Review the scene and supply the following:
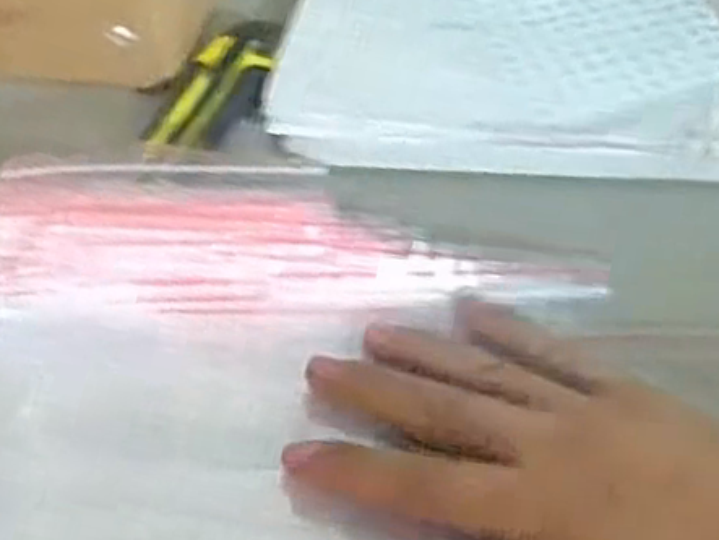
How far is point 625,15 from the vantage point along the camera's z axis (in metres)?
0.576

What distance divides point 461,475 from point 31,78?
30.4 cm

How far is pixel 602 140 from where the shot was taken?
0.507m

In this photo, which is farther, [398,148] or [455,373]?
[398,148]

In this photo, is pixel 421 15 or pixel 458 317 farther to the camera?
pixel 421 15

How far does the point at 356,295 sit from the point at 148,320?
0.271 ft

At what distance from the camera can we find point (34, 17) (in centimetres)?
53.2

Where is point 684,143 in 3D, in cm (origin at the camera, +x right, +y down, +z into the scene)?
(14.9, -5.8, 50.4)

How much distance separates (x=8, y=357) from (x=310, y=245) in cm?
12.5

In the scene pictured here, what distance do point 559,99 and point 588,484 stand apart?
0.221m

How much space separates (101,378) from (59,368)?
17 mm

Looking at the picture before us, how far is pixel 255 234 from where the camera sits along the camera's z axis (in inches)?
17.82

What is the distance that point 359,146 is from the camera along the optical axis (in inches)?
20.57

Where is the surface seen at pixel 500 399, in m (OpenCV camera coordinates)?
(0.050, 0.045, 0.392)

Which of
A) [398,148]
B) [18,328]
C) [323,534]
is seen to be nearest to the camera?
[323,534]

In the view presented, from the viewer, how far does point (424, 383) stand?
15.93 inches

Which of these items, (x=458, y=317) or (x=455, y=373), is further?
(x=458, y=317)

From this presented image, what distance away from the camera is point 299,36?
0.567 metres

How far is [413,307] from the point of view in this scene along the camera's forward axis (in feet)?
1.470

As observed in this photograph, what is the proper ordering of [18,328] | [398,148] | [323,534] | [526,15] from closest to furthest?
[323,534] < [18,328] < [398,148] < [526,15]

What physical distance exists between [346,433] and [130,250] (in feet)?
0.397

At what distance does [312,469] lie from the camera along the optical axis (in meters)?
0.397

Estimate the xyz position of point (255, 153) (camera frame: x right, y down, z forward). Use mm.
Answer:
(-49, -55, 523)
